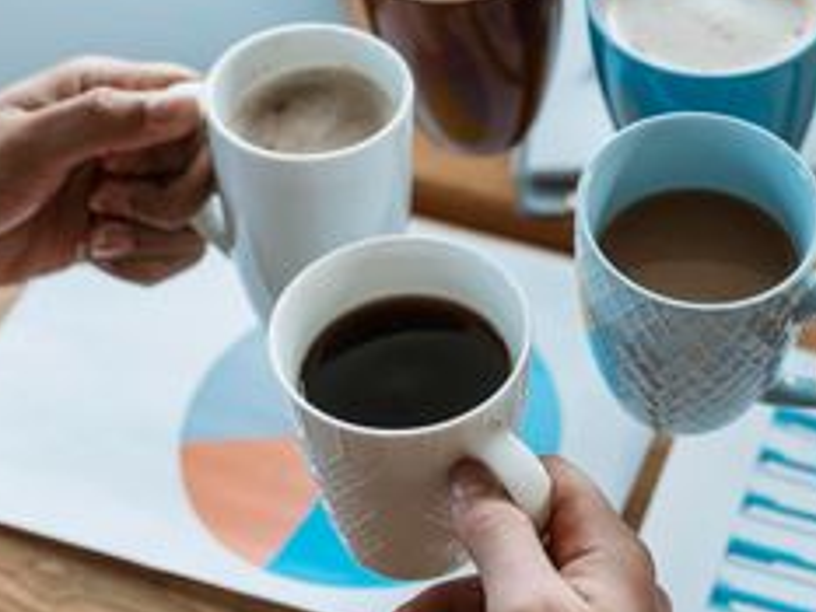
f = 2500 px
Q1. What's the range from the camera to the white paper document located at 204,431 in mm?
A1. Around 948 millimeters.

Q2. distance from camera to the white ceramic mug located at 408,456 in mm?
A2. Around 784 millimeters.

Q3. the depth at point 26,512 in mm?
A3. Around 923 millimeters.

Q4. Point 26,512 to the white paper document located at 204,431, how far in mm?
A4. Around 73 millimeters.

Q5. Quick one: depth of point 243,358 in mm?
A5. Around 971 millimeters.

Q6. please estimate depth for point 355,285
In mm, please.
A6. Around 847 millimeters.

Q7. Distance of point 54,96 from the lens in mm?
A7. Around 946 millimeters.

